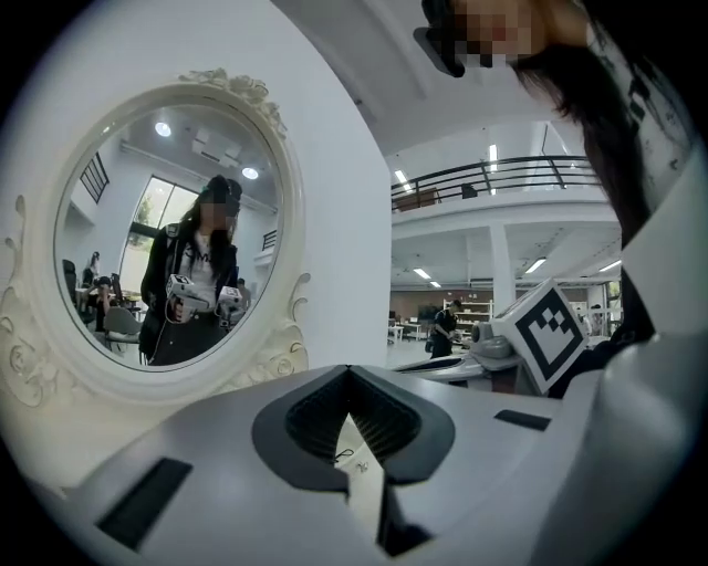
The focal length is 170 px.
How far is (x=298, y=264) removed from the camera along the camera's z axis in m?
0.372

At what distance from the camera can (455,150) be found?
3.323 meters

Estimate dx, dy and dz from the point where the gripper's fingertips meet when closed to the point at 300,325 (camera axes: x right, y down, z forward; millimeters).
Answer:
(-130, 50, 274)

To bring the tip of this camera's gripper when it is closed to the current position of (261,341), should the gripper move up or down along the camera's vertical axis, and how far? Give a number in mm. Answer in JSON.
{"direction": "down", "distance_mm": 62}

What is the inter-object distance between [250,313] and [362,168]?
2.412 ft

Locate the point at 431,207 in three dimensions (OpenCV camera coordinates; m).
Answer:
(1.362, -1.273, 2.500)

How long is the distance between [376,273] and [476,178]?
3369 mm

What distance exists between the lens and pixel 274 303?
325 millimetres

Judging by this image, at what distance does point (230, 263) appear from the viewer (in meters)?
0.285

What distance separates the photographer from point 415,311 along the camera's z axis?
17.911 ft

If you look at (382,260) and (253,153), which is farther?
(382,260)

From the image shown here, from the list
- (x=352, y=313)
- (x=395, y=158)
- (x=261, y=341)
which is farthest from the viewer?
(x=395, y=158)

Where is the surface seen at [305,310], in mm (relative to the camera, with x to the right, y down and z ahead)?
(-112, 68, 400)

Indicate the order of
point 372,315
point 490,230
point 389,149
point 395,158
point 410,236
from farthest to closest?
point 395,158, point 389,149, point 410,236, point 490,230, point 372,315

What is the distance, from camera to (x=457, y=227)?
7.356ft

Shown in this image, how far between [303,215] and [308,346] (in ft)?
1.083

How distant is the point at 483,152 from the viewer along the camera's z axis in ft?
9.907

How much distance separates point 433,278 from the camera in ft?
17.105

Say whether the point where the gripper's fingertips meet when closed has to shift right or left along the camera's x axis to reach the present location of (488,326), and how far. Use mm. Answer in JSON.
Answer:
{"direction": "right", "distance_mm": 128}

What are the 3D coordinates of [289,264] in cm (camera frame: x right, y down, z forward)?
(-13.7, -4.0, 35.6)

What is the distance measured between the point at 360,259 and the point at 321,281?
22.7cm

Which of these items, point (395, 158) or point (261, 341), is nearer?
point (261, 341)

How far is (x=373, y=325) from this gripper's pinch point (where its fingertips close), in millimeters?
621

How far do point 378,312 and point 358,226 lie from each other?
0.393 meters

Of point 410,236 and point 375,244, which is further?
point 410,236

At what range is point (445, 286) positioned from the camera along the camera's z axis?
529.0cm

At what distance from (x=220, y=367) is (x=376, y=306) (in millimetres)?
617
